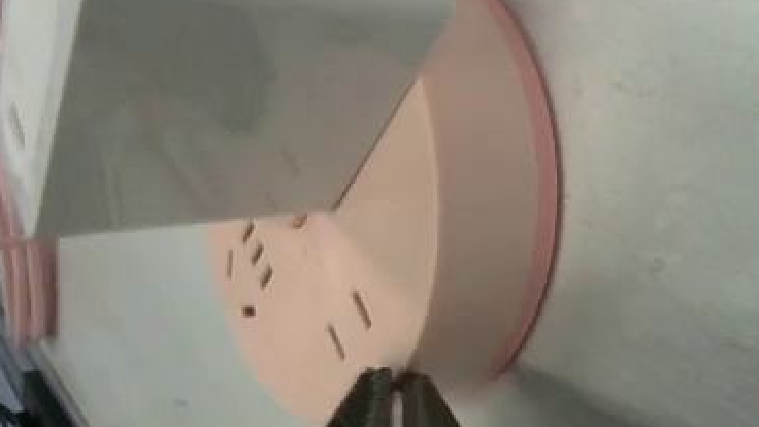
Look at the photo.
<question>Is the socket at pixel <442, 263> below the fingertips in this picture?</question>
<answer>no</answer>
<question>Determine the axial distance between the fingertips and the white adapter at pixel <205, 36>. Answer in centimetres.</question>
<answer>1.1 cm</answer>
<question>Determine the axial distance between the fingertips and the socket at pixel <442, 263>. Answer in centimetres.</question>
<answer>0.9 cm</answer>
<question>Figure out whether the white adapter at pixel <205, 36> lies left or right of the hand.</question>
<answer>left</answer>
